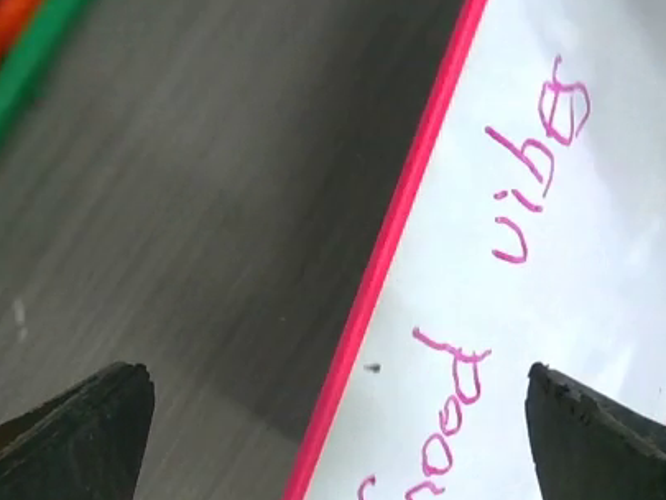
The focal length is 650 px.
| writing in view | Yes. |
